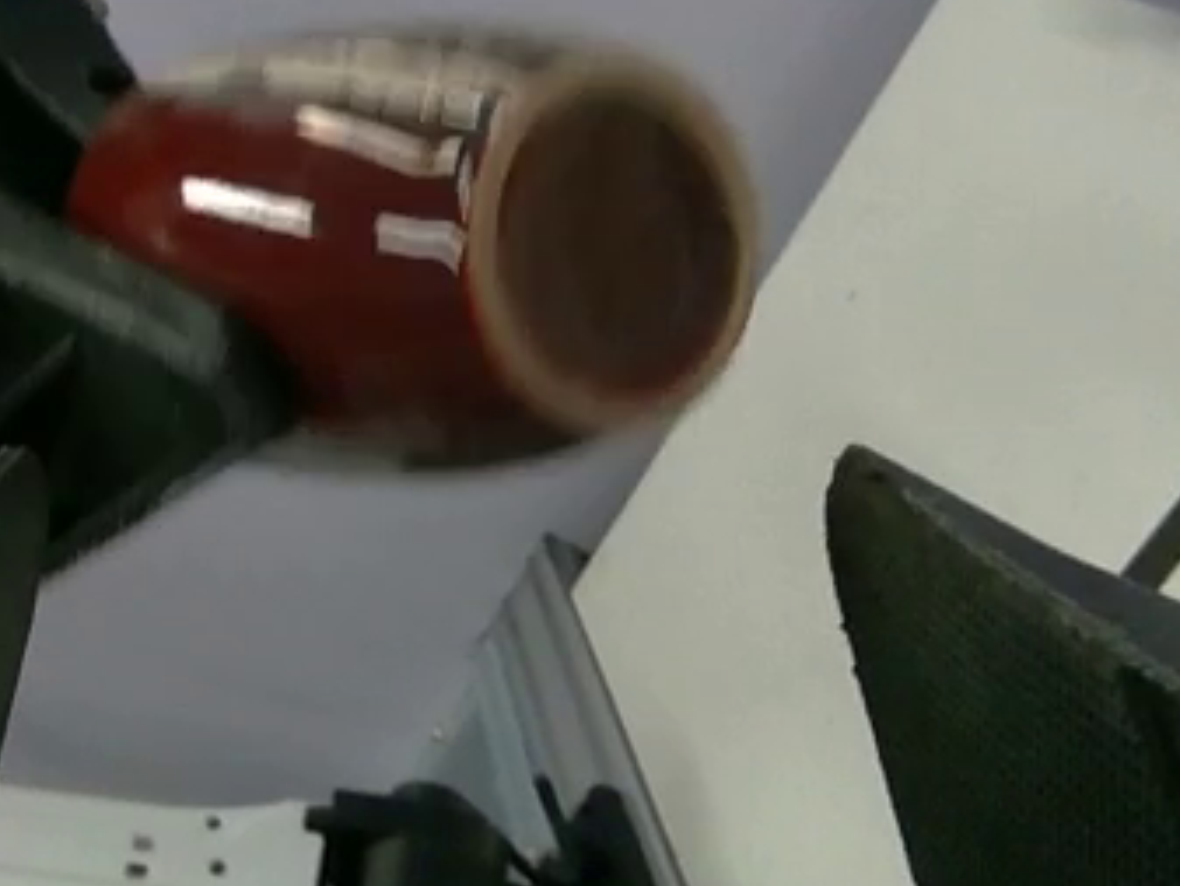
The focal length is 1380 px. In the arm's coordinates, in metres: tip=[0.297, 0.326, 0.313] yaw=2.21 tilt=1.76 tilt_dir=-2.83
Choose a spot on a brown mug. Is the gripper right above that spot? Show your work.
Brown mug: at (488, 229)
Going straight down, the gripper lands at: (428, 450)
Offset right in the picture ~ 0.025 m
Offset up in the picture ~ 0.004 m
Picture right, in the arm's axes = (cos(yaw), sin(yaw)) = (cos(2.21), sin(2.21)) = (-0.597, 0.803)
Picture up, in the arm's axes = (-sin(yaw), cos(yaw)) = (-0.803, -0.597)
Move = offset right * picture right + offset up * picture up = 0.025 * (-0.597, 0.803) + 0.004 * (-0.803, -0.597) = (-0.018, 0.018) m
Goal = tip + move = (0.297, 0.326) + (-0.018, 0.018) = (0.279, 0.344) m
Distance to move = sqrt((-0.018)**2 + 0.018**2) = 0.025 m
Lined up (within 0.02 m)? 0.025 >= 0.02, so no
